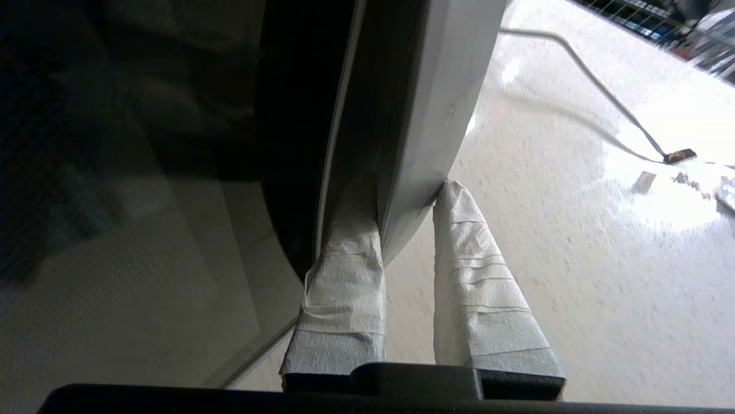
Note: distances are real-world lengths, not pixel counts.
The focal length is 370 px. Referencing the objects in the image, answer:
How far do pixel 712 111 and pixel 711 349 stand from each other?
1.169 ft

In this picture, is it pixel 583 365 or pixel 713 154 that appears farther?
pixel 713 154

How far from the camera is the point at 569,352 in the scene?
0.897 ft

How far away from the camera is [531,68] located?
1.509ft

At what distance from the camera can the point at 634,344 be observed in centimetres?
29.6

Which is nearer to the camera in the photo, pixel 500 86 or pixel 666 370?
pixel 666 370

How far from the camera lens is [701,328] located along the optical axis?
0.314 meters

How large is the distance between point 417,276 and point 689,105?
49.0cm

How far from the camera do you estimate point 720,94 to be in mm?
518

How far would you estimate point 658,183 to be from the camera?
394mm

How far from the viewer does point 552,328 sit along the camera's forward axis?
27.9cm

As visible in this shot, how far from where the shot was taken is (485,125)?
38.5 cm

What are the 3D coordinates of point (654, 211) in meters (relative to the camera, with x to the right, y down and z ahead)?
(0.295, 0.004, 0.372)

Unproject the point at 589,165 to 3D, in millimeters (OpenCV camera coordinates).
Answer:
(235, -44, 386)

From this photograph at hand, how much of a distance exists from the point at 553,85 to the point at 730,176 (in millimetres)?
227

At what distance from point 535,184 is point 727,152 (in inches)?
11.79

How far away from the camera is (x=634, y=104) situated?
1.517ft

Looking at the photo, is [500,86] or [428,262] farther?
[500,86]

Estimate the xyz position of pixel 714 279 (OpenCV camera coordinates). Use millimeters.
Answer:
(330, 68, 343)

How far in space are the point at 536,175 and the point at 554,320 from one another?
145mm

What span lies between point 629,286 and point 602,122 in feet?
0.683
